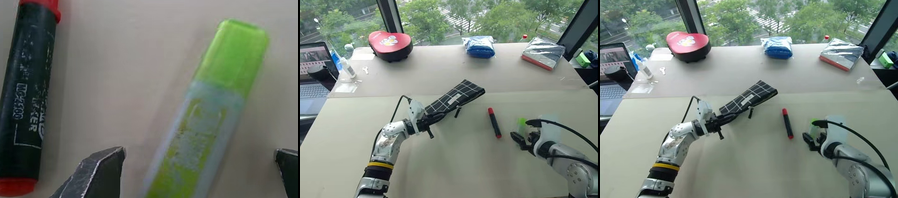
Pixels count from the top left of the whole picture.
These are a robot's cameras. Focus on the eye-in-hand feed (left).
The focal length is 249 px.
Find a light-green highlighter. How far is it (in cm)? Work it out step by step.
Location: (196, 141)
Opposite edges: (168, 135), (221, 159)
Apparent size = sqrt((221 - 168)**2 + (159 - 135)**2) = 58 px
True size ~ 2.4 cm
Depth = focal length * true size / apparent size = 249 * 2.4 / 58 = 10.3 cm
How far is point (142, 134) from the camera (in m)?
0.115
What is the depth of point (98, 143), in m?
0.115
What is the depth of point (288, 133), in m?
0.108
